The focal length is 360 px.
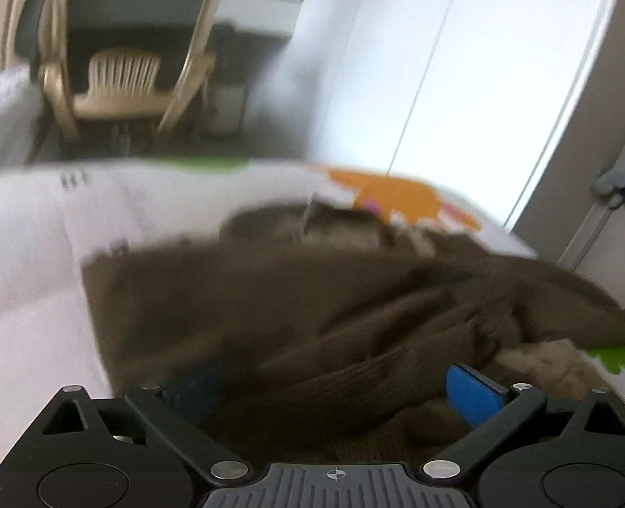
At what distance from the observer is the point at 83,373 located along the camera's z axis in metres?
0.15

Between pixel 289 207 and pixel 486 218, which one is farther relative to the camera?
pixel 486 218

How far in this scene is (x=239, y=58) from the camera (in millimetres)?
1664

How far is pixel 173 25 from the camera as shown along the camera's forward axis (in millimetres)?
766

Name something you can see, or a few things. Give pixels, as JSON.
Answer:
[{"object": "brown garment", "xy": [315, 307]}]

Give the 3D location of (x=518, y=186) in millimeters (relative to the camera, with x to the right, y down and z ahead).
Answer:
(425, -147, 649)

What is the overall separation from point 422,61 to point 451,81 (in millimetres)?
116

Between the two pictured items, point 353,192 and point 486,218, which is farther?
point 486,218

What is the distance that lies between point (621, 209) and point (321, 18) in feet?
4.10

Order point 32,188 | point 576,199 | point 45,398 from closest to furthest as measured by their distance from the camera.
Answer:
point 45,398, point 32,188, point 576,199

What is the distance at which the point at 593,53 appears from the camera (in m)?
0.43

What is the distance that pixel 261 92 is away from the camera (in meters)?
1.64

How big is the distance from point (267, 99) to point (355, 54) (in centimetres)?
66.9

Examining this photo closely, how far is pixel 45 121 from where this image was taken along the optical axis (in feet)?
2.35

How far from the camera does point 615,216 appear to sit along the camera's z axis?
84.4cm

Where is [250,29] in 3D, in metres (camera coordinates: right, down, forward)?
(-0.261, -0.916, 1.241)

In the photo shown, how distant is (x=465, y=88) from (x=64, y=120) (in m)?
1.00

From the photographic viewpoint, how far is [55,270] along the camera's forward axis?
0.19 metres
